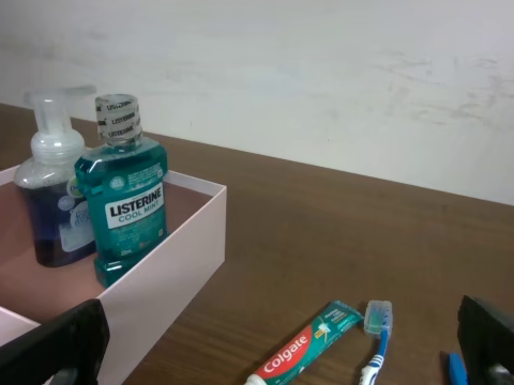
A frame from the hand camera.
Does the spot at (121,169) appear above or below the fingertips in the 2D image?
Above.
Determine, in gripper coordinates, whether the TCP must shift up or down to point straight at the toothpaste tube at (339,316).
Down.
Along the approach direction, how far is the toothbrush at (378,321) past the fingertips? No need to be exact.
16 centimeters.
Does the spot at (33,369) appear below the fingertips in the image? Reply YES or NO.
YES.
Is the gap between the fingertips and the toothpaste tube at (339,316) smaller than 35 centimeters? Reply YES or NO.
YES.
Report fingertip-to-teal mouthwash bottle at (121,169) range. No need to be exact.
22 centimeters.
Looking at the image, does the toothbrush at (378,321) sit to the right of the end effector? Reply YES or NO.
YES.
